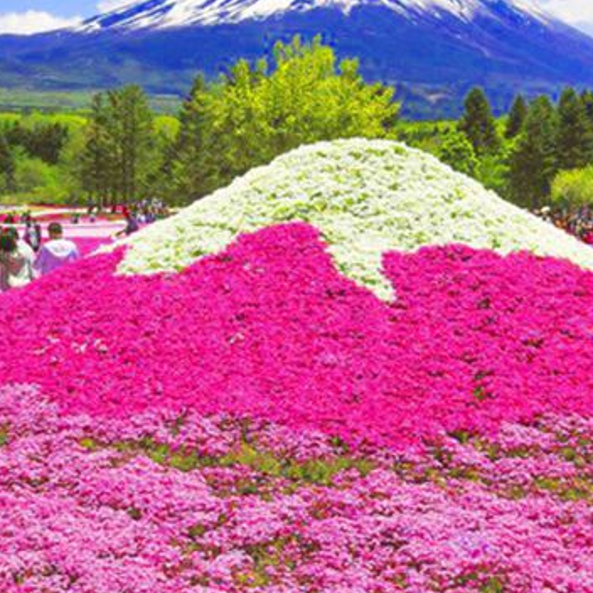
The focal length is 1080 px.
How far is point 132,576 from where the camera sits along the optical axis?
8.53 metres

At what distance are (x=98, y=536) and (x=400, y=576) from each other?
2.55 metres

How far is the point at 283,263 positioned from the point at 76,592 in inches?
335

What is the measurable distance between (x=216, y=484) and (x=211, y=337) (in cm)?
388

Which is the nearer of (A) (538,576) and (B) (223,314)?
(A) (538,576)

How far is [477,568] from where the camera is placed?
8.79m

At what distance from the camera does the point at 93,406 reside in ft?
41.1

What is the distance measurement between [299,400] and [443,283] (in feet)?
13.6

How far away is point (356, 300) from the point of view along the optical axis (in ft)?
49.5

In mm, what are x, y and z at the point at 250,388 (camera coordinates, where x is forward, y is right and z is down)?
(12797, -538, 1063)

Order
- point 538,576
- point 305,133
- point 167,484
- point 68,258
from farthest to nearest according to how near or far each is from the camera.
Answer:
point 305,133, point 68,258, point 167,484, point 538,576

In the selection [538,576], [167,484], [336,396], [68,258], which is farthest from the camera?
[68,258]

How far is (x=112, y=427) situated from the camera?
11.9 metres

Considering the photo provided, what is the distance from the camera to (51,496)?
10355 millimetres

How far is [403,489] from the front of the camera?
10366 mm

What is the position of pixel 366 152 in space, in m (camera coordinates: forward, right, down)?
(19.63, 1.28, -2.64)

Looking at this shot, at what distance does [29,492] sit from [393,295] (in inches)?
254

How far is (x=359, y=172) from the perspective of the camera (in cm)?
1904

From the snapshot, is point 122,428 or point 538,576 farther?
point 122,428

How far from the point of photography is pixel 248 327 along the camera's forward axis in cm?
1452

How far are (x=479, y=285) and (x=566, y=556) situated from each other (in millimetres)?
7023

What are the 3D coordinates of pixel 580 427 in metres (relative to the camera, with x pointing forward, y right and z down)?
(11.83, 3.08, 1.41)
